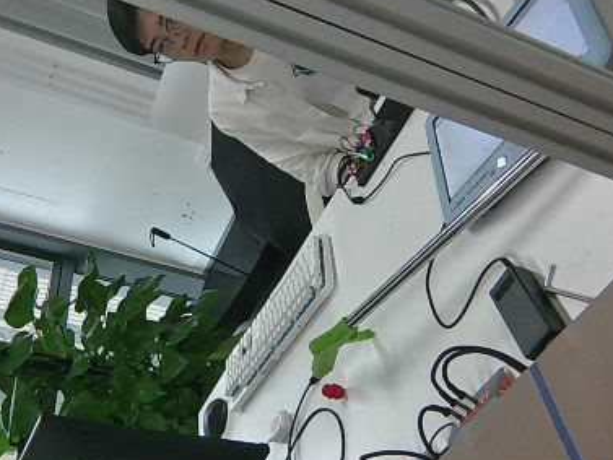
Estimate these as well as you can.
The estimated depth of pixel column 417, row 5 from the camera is 44.6 cm.
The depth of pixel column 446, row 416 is 86.1 cm.
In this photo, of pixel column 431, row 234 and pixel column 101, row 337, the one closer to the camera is pixel column 431, row 234.
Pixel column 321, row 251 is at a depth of 134.3 cm.
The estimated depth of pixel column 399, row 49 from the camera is 45.9 cm.
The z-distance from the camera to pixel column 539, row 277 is 84.5 cm.
